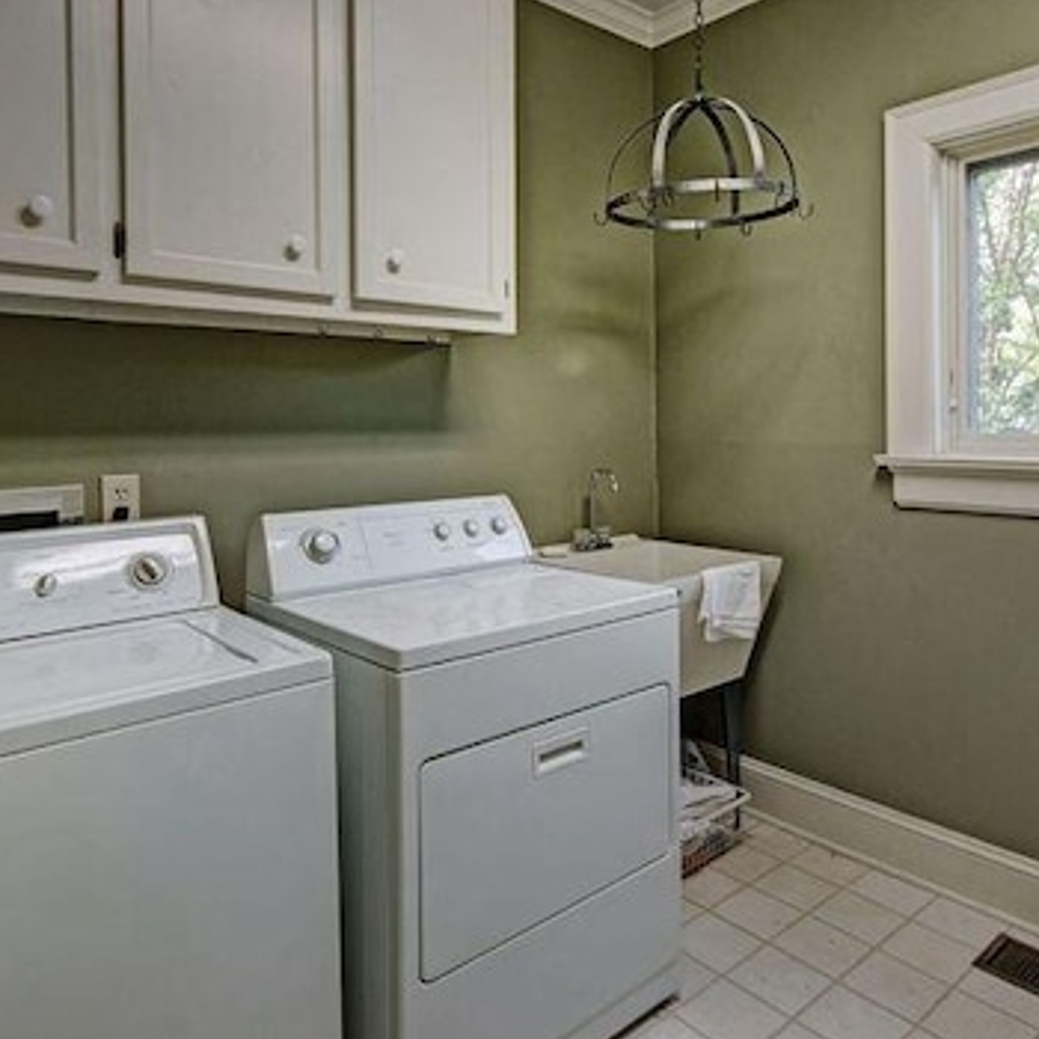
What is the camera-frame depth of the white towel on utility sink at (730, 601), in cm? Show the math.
Opposite edges: (731, 563), (730, 640)
Physical span across the view ≈ 21.6 cm
Span in the image = √((731 - 730)² + (640 - 563)²) = 77 px
Focal length ≈ 850 px
Depth = focal length · physical span / span in the image = 850 · 21.6 / 77 = 238.4 cm
